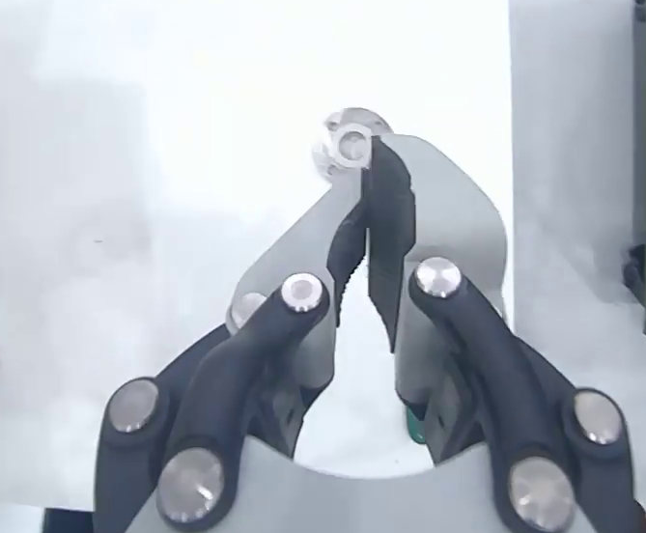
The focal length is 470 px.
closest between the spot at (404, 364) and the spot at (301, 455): spot at (404, 364)
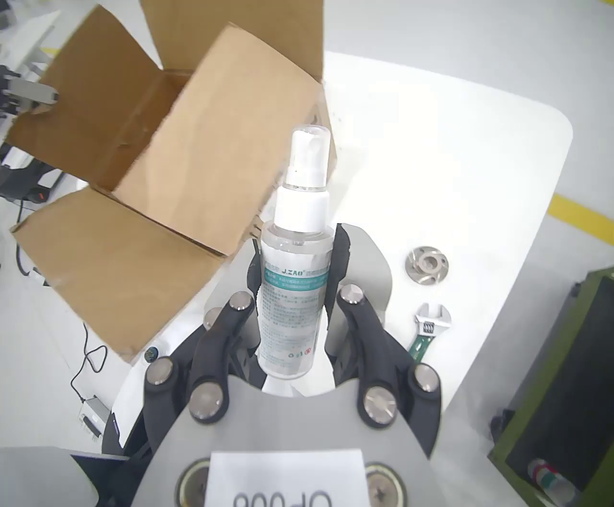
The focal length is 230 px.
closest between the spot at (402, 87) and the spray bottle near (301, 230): spray bottle near (301, 230)
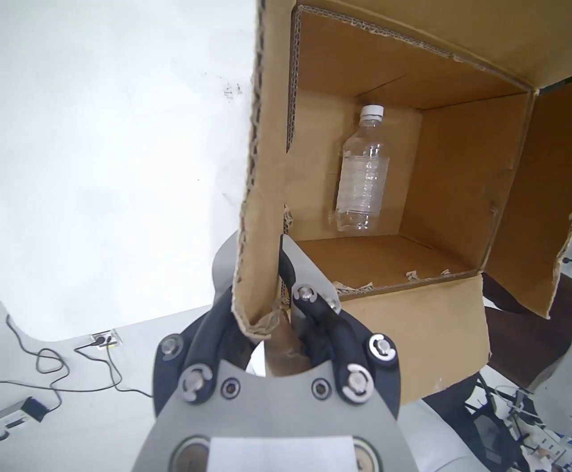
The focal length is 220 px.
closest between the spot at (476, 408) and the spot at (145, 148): spot at (145, 148)
